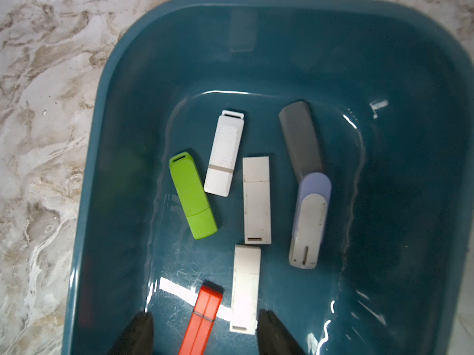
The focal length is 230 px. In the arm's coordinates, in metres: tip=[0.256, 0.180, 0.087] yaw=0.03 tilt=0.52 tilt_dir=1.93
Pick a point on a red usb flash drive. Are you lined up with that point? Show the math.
Red usb flash drive: pixel (209, 298)
Going straight down, the gripper lands at: (225, 271)
Gap right in the image ≈ -0.012 m
Gap up in the image ≈ -0.018 m
Image right, in the arm's axes = (cos(yaw), sin(yaw)) = (cos(0.03), sin(0.03)) = (1.000, 0.030)
Image up, in the arm's axes = (-sin(yaw), cos(yaw)) = (-0.030, 1.000)
Move = gap right × image right + gap up × image up = -0.012 × (1.000, 0.030) + (-0.018) × (-0.030, 1.000) = (-0.011, -0.018) m
Goal = tip + move = (0.256, 0.180) + (-0.011, -0.018) = (0.245, 0.162) m
Length of the move = √((-0.011)² + (-0.018)²) = 0.021 m
Lined up (within 0.02 m)? 0.021 ≥ 0.02, so no
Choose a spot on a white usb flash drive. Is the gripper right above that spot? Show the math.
White usb flash drive: pixel (230, 125)
Going straight down, the gripper lands at: (225, 271)
Gap right in the image ≈ 0.003 m
Gap up in the image ≈ 0.096 m
Image right, in the arm's axes = (cos(yaw), sin(yaw)) = (cos(0.03), sin(0.03)) = (1.000, 0.030)
Image up, in the arm's axes = (-sin(yaw), cos(yaw)) = (-0.030, 1.000)
Move = gap right × image right + gap up × image up = 0.003 × (1.000, 0.030) + 0.096 × (-0.030, 1.000) = (0.000, 0.096) m
Goal = tip + move = (0.256, 0.180) + (0.000, 0.096) = (0.256, 0.276) m
Length of the move = √(0.000² + 0.096²) = 0.096 m
Lined up (within 0.02 m)? 0.096 ≥ 0.02, so no
